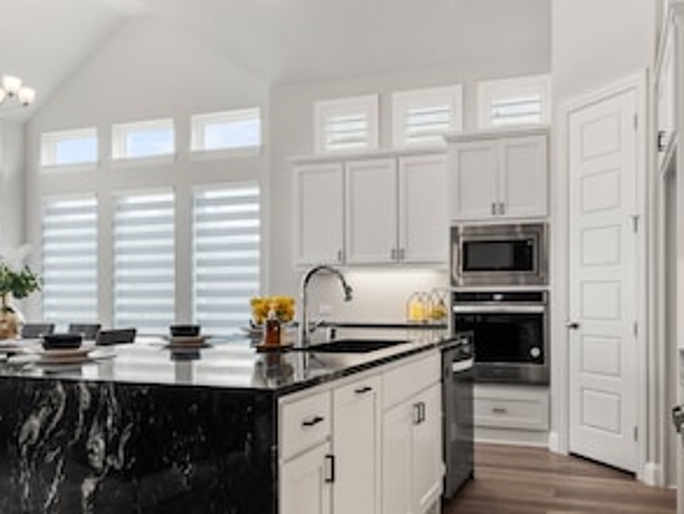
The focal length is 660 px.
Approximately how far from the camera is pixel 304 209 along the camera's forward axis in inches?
246

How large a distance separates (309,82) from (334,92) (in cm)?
31

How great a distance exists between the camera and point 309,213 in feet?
20.5

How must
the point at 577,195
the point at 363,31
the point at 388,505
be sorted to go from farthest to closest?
the point at 363,31 > the point at 577,195 > the point at 388,505

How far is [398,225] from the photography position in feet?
19.2

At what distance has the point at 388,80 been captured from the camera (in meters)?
6.51

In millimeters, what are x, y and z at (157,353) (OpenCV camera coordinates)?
(-724, 394, 2672)

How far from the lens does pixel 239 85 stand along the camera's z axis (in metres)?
7.63

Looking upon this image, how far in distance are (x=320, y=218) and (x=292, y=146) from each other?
110 centimetres

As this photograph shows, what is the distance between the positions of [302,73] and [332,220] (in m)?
1.66

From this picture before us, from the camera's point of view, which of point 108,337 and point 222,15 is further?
point 222,15

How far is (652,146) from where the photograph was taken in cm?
390

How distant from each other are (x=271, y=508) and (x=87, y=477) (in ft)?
1.98

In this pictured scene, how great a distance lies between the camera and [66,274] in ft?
28.1

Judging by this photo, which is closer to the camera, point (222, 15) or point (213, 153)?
point (222, 15)

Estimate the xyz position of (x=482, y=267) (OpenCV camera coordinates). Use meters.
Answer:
(1.12, 0.09, 5.13)

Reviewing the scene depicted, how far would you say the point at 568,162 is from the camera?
4604 millimetres

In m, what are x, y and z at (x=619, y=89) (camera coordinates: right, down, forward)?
(1.79, -1.06, 4.13)

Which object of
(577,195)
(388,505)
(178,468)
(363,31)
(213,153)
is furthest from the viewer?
(213,153)

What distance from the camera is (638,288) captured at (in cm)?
391

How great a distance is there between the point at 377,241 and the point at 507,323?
1.50m

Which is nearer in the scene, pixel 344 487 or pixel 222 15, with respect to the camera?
pixel 344 487

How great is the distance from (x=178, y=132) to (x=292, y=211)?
2.29 meters
